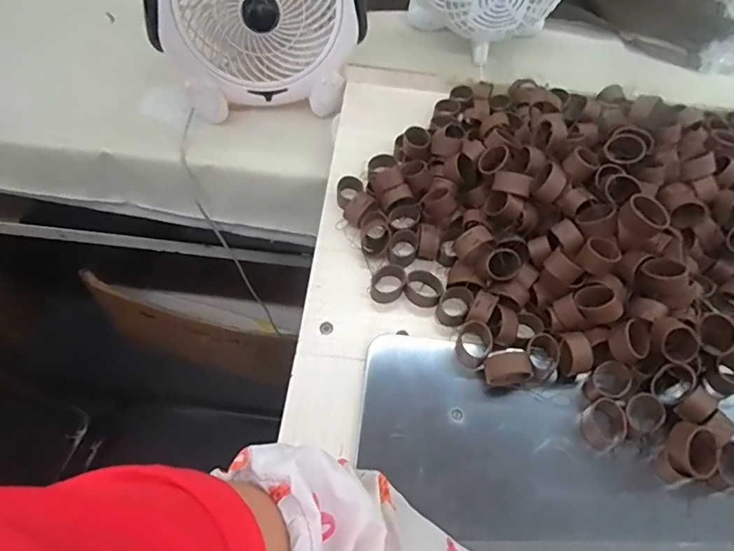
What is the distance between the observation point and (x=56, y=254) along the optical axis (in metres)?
1.127

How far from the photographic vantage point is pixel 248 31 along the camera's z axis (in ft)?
1.904

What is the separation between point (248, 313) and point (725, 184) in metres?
0.887

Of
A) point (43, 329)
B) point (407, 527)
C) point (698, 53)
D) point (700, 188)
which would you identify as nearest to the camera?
point (407, 527)

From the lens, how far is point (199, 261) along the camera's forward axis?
1.197 meters

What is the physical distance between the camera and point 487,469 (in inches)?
14.87

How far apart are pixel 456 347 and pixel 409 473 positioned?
11.5 centimetres

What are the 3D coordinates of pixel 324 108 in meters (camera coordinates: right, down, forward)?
(-0.057, -0.224, 0.676)

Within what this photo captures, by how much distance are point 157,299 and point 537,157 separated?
887mm

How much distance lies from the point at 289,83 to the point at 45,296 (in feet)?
2.859

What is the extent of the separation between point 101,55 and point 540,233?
3.141 feet

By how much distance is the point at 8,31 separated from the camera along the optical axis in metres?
0.844

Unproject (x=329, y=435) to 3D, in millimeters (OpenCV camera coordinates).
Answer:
(-30, 125, 393)

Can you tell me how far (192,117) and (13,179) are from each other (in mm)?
231

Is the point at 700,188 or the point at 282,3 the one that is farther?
the point at 282,3

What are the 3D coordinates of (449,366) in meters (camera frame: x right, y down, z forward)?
(0.071, 0.078, 0.432)

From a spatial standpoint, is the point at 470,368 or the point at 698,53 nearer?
the point at 470,368

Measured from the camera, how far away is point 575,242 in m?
0.440

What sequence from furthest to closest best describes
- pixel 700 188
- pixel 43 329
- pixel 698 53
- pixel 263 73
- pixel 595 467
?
pixel 43 329
pixel 698 53
pixel 263 73
pixel 700 188
pixel 595 467

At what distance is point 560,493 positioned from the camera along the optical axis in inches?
14.76

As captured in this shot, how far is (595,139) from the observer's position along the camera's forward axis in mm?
497

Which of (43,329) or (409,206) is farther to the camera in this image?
(43,329)

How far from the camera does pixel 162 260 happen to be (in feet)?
3.894
